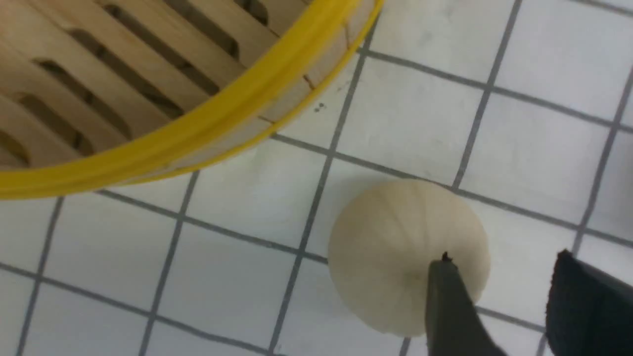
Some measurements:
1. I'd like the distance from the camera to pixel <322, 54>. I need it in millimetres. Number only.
120
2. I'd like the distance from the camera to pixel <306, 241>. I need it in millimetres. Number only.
170
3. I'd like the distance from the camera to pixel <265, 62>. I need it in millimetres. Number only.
108
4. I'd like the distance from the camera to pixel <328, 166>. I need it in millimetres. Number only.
170
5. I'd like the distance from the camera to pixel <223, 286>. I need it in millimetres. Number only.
173
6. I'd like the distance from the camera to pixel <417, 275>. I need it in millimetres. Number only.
128
